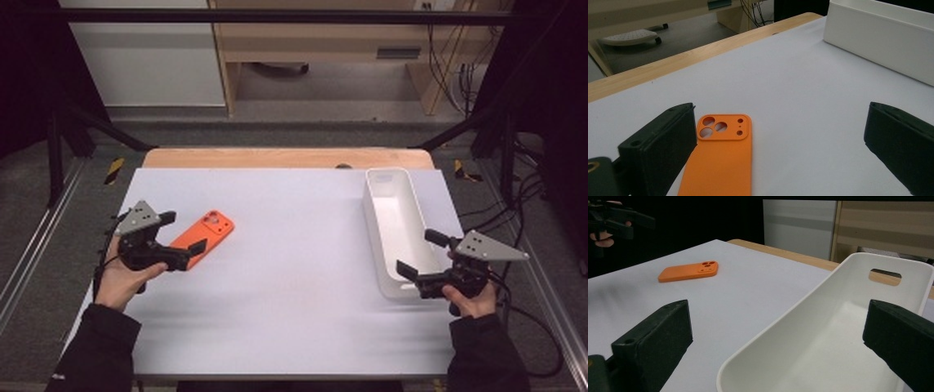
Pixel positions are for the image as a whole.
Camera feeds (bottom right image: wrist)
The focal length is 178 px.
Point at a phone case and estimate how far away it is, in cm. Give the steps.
Location: (689, 271)
Opposite edges: (659, 275), (718, 268)
Span in the image = sqrt((718 - 659)^2 + (275 - 268)^2) = 59 px
Actual span: about 15.2 cm
Distance = focal length * actual span / span in the image = 178 * 15.2 / 59 = 45.9 cm
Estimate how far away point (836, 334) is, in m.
0.261
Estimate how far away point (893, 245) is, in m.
1.182
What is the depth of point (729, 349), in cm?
25.5
